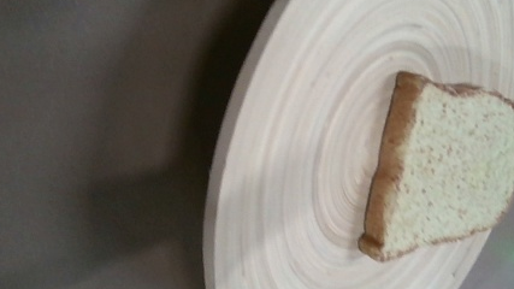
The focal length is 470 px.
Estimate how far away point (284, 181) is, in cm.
22.2
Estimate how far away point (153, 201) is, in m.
0.201
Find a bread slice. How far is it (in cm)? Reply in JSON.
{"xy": [453, 145], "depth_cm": 30.4}
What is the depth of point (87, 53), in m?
0.162
